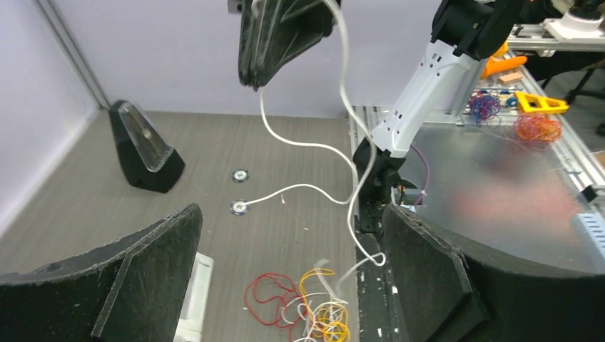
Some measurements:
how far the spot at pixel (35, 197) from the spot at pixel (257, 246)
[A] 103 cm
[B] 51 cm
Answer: B
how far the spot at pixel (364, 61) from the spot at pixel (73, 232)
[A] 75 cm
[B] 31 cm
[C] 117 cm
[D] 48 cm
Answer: A
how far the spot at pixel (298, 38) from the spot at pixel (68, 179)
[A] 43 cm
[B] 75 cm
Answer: B
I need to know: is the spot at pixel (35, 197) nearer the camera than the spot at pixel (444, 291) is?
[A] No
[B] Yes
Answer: A
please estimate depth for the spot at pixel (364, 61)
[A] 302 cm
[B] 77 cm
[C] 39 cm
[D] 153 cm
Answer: B
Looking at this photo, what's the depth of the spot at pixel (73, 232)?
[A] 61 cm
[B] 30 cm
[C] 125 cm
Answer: A
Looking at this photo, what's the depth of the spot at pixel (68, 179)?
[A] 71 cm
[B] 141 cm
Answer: A
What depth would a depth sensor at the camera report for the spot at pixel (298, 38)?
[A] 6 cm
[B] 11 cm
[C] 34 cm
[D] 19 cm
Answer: D
